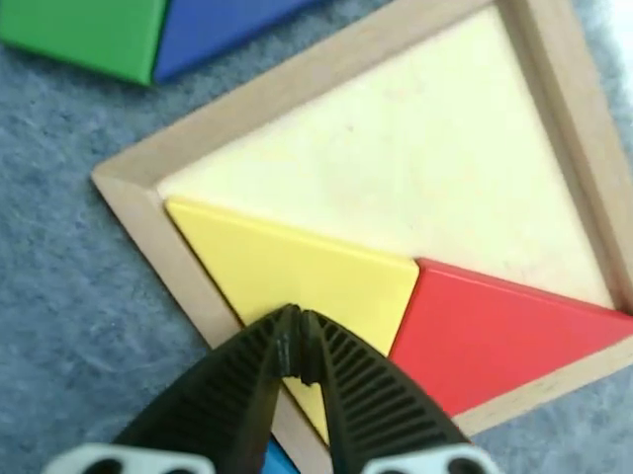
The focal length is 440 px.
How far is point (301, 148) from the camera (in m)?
0.114
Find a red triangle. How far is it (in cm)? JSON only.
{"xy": [480, 336], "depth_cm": 12.4}
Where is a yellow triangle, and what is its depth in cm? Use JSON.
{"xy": [267, 266], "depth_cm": 11.8}
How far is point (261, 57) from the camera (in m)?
0.110
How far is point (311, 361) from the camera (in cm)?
10.9
